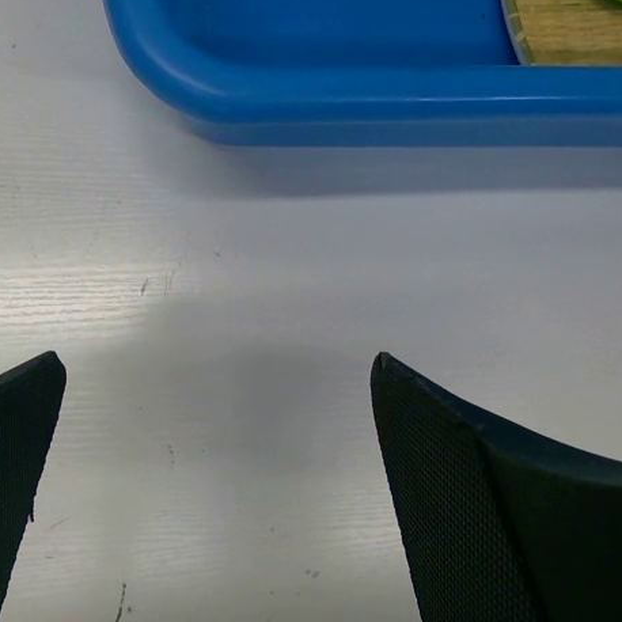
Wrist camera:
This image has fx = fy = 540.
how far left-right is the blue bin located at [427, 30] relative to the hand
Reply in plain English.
It comes to 0.132 m right.
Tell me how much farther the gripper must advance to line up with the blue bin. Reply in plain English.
I'd say 0.284 m.
